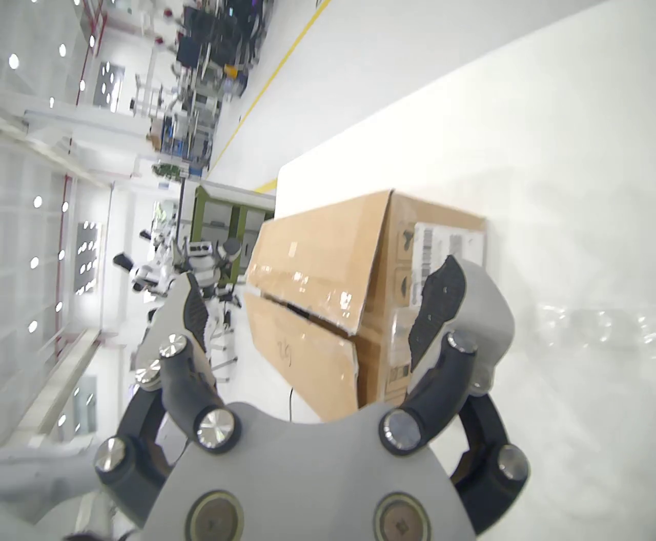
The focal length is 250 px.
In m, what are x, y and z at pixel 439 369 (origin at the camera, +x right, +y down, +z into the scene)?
(0.034, 0.031, 0.066)

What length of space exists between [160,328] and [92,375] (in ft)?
24.100

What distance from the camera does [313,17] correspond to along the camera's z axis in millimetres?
2189

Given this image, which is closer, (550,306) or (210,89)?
(550,306)

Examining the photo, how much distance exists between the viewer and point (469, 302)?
2.97 inches

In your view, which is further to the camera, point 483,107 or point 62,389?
point 62,389

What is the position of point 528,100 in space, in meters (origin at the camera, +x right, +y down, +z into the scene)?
(0.228, -0.171, 0.237)

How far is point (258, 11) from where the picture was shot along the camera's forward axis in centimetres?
323.5

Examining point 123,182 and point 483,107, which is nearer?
point 483,107

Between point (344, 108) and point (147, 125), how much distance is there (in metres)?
5.187

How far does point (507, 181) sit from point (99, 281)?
7.249 metres

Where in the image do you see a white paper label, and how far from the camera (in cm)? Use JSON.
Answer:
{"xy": [447, 244], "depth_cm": 23.3}

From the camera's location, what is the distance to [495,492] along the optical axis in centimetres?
5.0

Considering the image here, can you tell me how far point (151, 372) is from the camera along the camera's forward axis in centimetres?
7.5

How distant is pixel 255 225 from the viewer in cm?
212.0

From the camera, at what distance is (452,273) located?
87mm

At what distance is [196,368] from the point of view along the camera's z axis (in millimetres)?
73

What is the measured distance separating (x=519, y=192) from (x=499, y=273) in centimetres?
9.0
